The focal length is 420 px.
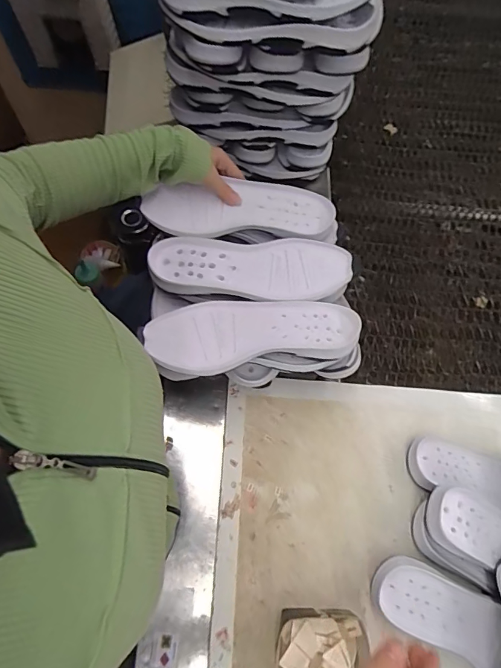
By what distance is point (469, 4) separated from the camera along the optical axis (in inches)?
42.09

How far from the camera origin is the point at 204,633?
50.6 centimetres

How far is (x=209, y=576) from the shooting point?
532mm

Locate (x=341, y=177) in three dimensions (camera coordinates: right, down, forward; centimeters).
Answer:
(17.7, -30.3, 81.4)

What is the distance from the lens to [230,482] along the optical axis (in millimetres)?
555

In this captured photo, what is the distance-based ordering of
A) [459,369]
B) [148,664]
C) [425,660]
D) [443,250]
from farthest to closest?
[443,250] > [459,369] > [148,664] > [425,660]

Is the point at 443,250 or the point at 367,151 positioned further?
the point at 367,151

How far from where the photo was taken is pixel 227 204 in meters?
0.579

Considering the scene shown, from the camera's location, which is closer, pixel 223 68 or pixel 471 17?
pixel 223 68

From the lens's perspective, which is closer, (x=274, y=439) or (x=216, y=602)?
(x=216, y=602)

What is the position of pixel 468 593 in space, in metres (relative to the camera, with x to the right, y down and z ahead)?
(0.258, 0.306, 0.496)

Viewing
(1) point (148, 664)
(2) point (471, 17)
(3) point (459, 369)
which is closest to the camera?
(1) point (148, 664)

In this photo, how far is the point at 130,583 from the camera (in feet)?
0.834

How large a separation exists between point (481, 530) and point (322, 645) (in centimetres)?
23.3

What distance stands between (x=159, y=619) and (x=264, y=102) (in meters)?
0.714

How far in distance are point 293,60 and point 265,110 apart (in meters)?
0.095

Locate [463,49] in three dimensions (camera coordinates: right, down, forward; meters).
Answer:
(0.508, -0.678, 1.000)

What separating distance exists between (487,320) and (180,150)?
58.6 centimetres

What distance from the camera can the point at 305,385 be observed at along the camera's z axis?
622 mm

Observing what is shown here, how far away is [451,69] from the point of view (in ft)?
3.228

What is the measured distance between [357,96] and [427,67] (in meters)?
0.226

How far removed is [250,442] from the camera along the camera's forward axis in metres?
0.581

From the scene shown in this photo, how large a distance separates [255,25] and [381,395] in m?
0.507
